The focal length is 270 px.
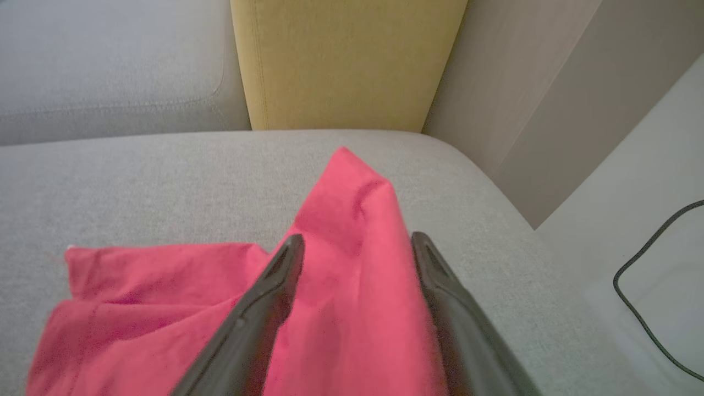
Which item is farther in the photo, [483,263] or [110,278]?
[483,263]

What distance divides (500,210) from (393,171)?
12.1cm

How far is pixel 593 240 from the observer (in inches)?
19.27

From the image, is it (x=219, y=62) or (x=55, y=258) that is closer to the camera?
(x=55, y=258)

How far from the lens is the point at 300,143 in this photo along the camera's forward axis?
0.313 m

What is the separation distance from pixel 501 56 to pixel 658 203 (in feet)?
1.099

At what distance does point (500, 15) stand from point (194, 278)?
0.448m

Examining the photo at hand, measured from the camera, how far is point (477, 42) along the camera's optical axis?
1.236ft

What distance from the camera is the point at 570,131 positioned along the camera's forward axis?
0.372 m

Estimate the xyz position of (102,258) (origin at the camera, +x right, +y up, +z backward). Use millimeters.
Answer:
(-139, -21, -147)

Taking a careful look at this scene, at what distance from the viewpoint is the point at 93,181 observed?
225mm

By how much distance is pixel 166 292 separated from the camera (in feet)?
0.492

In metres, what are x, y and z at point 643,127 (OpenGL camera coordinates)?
(0.455, 0.145, -0.401)

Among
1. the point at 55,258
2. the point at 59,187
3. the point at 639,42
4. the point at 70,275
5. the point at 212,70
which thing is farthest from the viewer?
the point at 212,70

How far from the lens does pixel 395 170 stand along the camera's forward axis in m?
0.300

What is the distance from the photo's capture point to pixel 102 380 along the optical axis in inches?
4.61

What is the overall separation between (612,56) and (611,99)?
0.262ft
